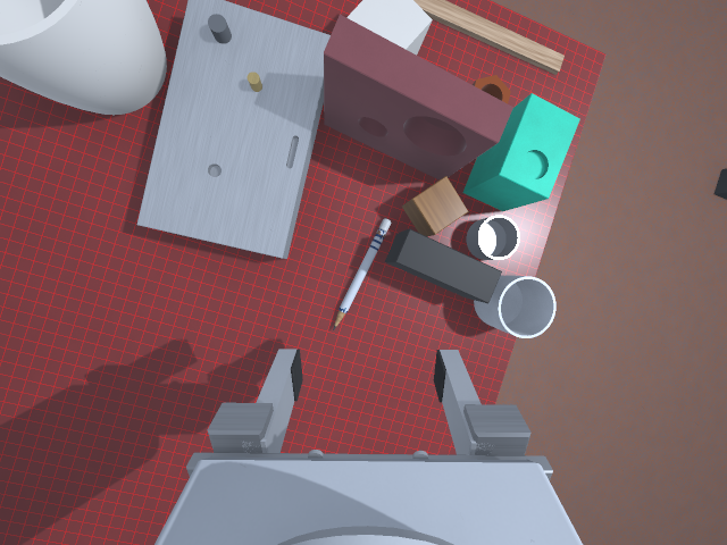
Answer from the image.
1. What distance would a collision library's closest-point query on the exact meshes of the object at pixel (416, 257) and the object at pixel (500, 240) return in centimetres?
1
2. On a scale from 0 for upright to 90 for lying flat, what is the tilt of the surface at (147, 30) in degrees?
7
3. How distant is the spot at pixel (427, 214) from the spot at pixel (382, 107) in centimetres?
8
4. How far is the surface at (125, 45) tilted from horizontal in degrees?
87
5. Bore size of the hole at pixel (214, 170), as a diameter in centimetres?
1
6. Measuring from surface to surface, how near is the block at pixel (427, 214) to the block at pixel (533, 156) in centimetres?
2
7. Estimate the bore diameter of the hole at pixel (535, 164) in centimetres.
2
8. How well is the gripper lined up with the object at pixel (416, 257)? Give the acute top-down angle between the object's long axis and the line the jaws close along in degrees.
23
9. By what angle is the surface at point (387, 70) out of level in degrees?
0
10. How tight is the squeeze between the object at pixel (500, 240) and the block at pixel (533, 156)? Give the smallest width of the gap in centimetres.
1
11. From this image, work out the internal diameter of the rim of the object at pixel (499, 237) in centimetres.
3
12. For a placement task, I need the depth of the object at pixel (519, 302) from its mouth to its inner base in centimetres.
4
